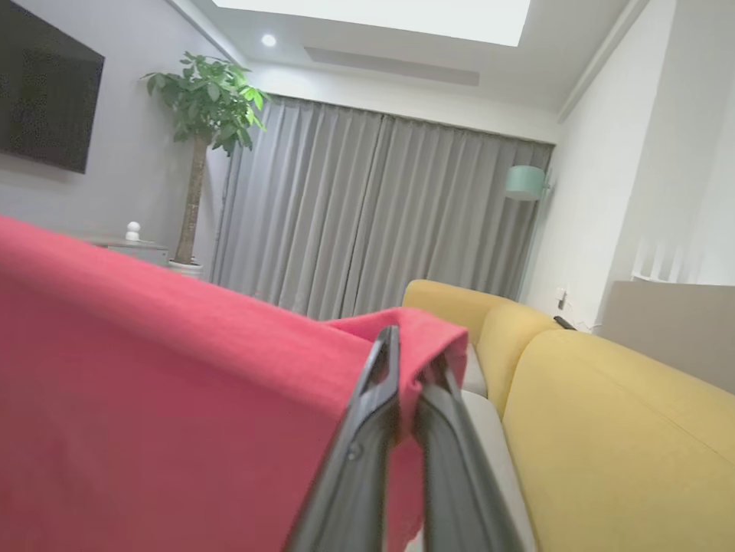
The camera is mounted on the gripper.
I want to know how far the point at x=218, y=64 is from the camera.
10.1 feet

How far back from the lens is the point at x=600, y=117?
6.8 feet

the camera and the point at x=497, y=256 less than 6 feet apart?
no

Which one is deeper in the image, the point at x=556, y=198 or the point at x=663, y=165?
the point at x=556, y=198

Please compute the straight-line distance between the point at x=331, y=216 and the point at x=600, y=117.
7.7 feet

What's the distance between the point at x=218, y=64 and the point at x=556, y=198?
9.0 feet

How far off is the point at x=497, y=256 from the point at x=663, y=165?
6.6 feet

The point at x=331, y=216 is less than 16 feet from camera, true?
yes

